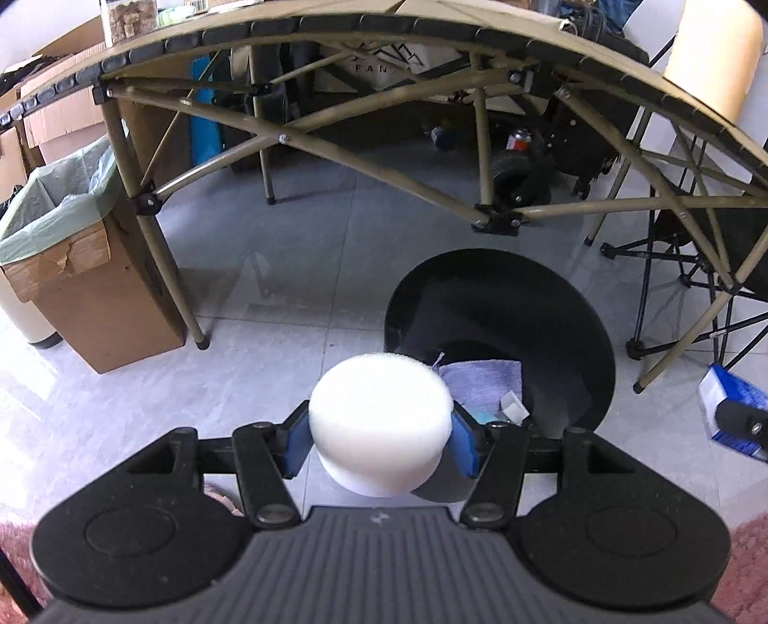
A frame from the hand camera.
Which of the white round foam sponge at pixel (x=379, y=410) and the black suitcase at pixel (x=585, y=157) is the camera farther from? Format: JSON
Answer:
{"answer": "black suitcase"}
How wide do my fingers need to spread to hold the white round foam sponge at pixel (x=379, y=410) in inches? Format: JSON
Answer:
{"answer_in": 2.0}
